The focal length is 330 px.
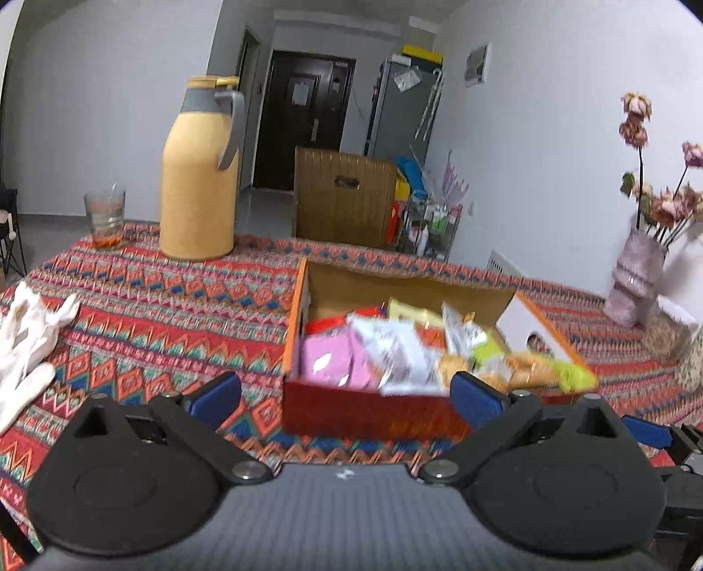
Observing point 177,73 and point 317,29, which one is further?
point 317,29

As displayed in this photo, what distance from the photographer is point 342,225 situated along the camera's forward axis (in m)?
1.182

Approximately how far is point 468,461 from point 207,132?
1.722ft

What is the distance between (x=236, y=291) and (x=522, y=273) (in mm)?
1290

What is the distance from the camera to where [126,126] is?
207.5 centimetres

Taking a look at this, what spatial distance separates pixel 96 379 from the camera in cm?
24.6

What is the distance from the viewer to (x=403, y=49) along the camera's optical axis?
2.500m

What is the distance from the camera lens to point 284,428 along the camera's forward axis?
0.252m

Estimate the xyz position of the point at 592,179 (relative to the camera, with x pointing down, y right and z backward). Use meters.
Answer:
(-0.411, 0.886, -0.889)

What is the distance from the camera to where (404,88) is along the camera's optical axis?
2536 mm

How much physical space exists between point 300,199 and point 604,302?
3.389ft

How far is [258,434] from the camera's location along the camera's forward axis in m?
0.251

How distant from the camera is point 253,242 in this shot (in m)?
0.630

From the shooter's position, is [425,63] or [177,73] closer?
[177,73]

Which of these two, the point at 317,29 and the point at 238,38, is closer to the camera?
the point at 238,38

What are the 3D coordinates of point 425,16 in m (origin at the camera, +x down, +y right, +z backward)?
(-2.981, 0.853, -2.513)

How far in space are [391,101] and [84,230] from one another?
3087 mm
